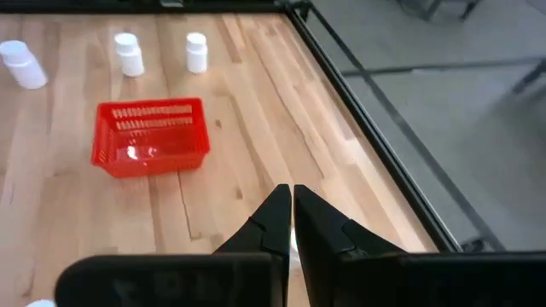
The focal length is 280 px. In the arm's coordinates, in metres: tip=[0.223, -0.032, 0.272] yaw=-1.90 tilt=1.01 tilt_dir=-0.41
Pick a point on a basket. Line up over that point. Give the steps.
Basket: at (150, 141)
Where the gripper would land: below the picture
Offset right in the picture ≈ -0.173 m
Offset up in the picture ≈ 0.236 m
Picture right, in the arm's axes = (cos(yaw), sin(yaw)) = (cos(-1.90), sin(-1.90)) = (-0.323, -0.946)
Picture up, in the arm's axes = (-sin(yaw), cos(yaw)) = (0.946, -0.323)
Move = offset right × picture right + offset up × picture up = -0.173 × (-0.323, -0.946) + 0.236 × (0.946, -0.323) = (0.279, 0.087) m
Goal = tip + move = (0.223, -0.032) + (0.279, 0.087) = (0.502, 0.055) m
Length of the move = √(0.279² + 0.087²) = 0.292 m
Lined up before moving (within 0.02 m)? 0.292 ≥ 0.02, so no
